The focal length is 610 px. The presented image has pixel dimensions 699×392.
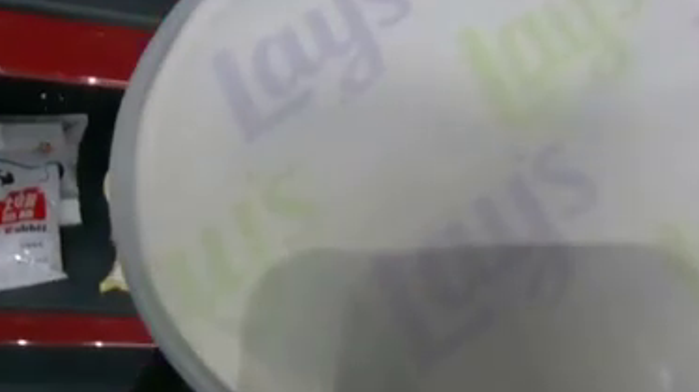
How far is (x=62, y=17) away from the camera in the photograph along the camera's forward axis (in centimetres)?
39.6

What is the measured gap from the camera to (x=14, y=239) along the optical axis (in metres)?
0.712

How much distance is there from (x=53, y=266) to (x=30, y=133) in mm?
175

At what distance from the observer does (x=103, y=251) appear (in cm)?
75.0

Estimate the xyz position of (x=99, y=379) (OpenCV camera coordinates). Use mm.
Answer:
(-422, 313, 1035)

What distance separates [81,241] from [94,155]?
0.133 m

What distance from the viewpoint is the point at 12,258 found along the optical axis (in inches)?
27.79

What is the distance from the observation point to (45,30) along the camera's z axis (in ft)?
1.299

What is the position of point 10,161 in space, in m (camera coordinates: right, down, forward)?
(-0.407, -0.040, 0.752)

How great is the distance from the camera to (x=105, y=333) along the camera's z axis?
2.368 feet

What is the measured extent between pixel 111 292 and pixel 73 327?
57 mm

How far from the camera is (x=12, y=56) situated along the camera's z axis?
39.8 cm

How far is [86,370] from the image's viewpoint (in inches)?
41.00

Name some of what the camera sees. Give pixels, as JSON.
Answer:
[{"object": "can", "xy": [470, 187]}]
